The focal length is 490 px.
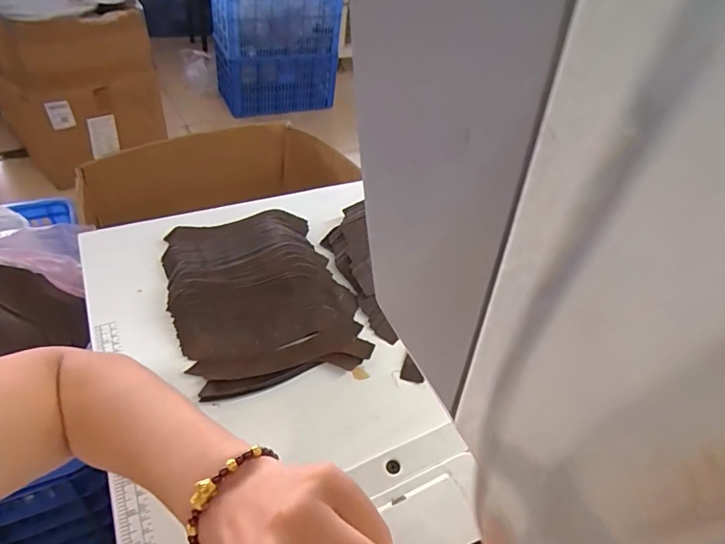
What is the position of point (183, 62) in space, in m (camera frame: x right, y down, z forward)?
(-0.949, -1.105, 2.508)

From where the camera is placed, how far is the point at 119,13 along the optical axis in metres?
1.568

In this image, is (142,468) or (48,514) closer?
(142,468)

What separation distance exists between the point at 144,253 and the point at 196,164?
55.1 centimetres

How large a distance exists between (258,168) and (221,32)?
1.438 metres

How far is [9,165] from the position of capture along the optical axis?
1927mm

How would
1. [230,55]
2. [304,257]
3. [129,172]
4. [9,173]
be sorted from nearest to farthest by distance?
[304,257]
[129,172]
[9,173]
[230,55]

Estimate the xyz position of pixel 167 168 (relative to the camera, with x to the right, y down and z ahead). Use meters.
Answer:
(-0.424, -0.225, 1.029)

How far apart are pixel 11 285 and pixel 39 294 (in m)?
0.035

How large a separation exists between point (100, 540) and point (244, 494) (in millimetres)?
673

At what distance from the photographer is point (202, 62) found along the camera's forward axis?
2.490 meters

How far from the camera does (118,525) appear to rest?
36.5 cm

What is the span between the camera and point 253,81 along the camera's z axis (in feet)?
7.505

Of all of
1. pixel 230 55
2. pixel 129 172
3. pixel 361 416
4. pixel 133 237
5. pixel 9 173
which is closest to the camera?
pixel 361 416

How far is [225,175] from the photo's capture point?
109.0cm

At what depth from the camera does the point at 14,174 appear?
76.74 inches

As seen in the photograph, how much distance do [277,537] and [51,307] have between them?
60.5cm

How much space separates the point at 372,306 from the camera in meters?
0.545

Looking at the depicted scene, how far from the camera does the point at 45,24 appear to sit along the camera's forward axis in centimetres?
140.3

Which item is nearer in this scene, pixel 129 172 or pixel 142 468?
pixel 142 468

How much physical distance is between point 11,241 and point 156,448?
59.7cm

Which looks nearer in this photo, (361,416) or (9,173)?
(361,416)

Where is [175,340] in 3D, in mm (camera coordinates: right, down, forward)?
(-189, 69, 479)
